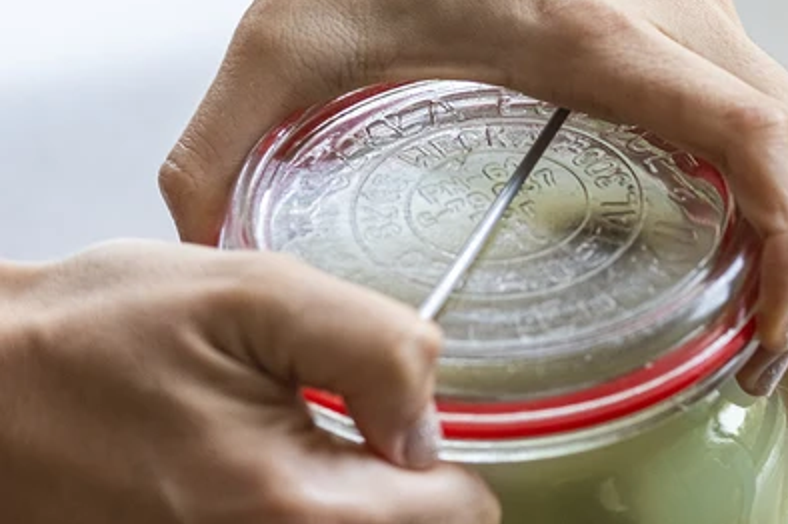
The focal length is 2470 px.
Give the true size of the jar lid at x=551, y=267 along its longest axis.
11.2 centimeters
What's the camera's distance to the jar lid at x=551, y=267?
51.2 centimeters
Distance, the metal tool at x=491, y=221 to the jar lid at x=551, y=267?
1.6 centimeters
